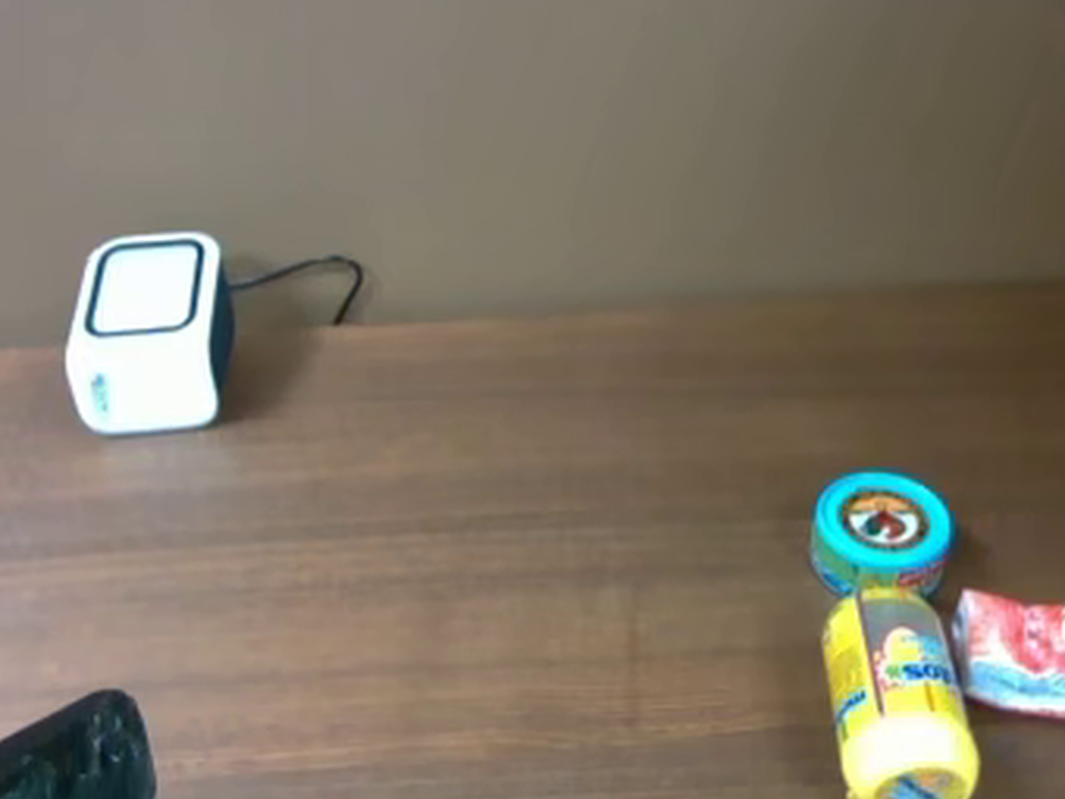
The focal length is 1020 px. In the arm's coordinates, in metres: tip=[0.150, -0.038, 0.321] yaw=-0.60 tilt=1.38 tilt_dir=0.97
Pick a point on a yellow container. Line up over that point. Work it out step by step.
Yellow container: pixel (894, 697)
Going straight down, the gripper lands: below the image
Offset right in the image ≈ 0.106 m
Offset up in the image ≈ 0.213 m
Image right, in the arm's axes = (cos(yaw), sin(yaw)) = (cos(-0.60), sin(-0.60)) = (0.825, -0.565)
Image up, in the arm's axes = (-sin(yaw), cos(yaw)) = (0.565, 0.825)
Move = offset right × image right + offset up × image up = 0.106 × (0.825, -0.565) + 0.213 × (0.565, 0.825) = (0.208, 0.116) m
Goal = tip + move = (0.150, -0.038) + (0.208, 0.116) = (0.358, 0.078) m
Length of the move = √(0.208² + 0.116²) = 0.238 m
Lined up already (within 0.02 m)? 0.238 ≥ 0.02, so no
